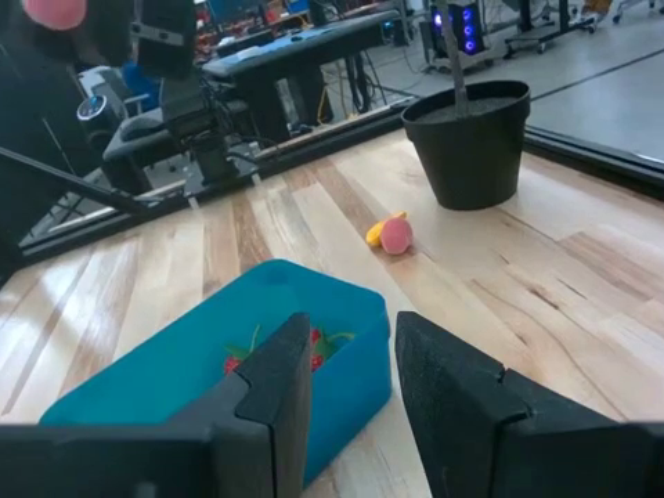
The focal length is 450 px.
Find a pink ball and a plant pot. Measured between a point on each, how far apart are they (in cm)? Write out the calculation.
Pink ball: at (397, 234), depth ≈ 41.8 cm
Plant pot: at (468, 147), depth ≈ 41.0 cm
Offset across the image ≈ 10.2 cm
Depth offset = 41.8 − 41.0 = 0.8 cm
Total distance = √(offset across the image² + depth offset²) = √(10.2² + 0.8²) = 10.2 cm
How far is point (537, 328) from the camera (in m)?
0.297
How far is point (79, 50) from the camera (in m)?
0.294
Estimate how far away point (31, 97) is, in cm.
332.3
